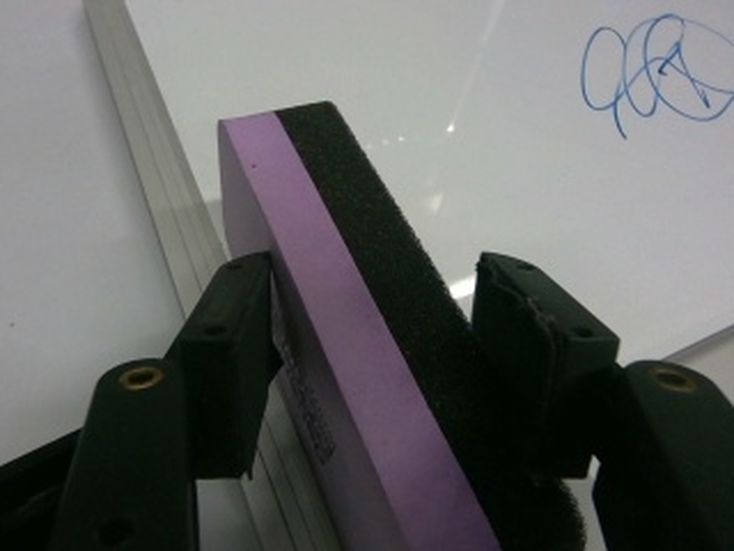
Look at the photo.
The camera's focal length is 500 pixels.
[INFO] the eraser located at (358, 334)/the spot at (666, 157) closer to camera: eraser located at (358, 334)
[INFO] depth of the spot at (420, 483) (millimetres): 68
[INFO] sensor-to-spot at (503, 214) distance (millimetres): 182
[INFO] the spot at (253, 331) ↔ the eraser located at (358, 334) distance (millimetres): 17
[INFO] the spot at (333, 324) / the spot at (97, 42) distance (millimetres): 193
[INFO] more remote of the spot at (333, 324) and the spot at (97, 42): spot at (97, 42)
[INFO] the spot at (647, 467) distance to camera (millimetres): 60
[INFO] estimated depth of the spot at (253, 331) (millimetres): 79
